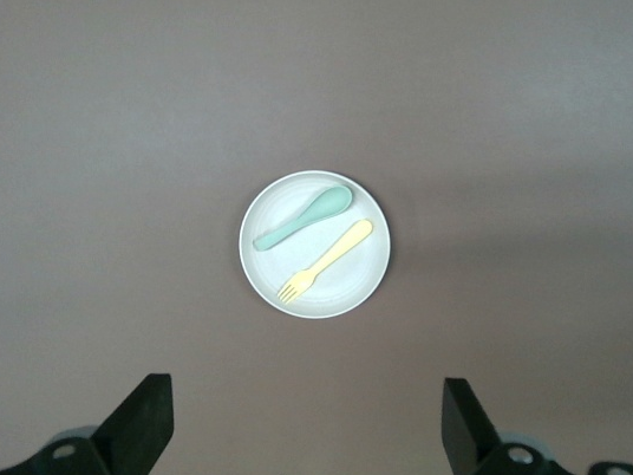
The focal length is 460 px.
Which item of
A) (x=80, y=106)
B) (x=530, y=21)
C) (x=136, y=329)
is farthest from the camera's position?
(x=136, y=329)

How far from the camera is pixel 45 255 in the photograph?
2.129 feet

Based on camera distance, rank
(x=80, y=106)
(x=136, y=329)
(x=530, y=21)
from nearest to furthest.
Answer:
1. (x=530, y=21)
2. (x=80, y=106)
3. (x=136, y=329)

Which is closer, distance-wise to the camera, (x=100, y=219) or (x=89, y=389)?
(x=100, y=219)

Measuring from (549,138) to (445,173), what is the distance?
14.4 cm

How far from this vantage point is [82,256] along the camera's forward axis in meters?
0.647

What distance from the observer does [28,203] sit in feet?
2.089

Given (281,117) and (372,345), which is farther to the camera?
(372,345)

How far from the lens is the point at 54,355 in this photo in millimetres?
675

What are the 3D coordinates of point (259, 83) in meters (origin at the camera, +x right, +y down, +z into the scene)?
(-0.074, -0.200, 0.594)

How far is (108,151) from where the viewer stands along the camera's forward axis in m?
0.619

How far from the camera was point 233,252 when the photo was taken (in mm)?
636

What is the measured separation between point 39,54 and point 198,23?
212 millimetres

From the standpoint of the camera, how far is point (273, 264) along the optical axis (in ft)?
2.074

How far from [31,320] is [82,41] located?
39.1 cm

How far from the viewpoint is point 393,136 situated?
0.597m

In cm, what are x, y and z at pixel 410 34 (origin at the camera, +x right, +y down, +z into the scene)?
(12.0, -25.9, 57.3)

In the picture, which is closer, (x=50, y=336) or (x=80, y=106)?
(x=80, y=106)

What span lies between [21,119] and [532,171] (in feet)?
2.233

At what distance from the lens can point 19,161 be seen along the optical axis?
0.626 metres

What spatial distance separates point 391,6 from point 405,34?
39 millimetres

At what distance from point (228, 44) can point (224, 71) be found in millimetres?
34

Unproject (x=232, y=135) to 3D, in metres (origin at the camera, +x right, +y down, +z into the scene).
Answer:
(-0.111, -0.135, 0.608)
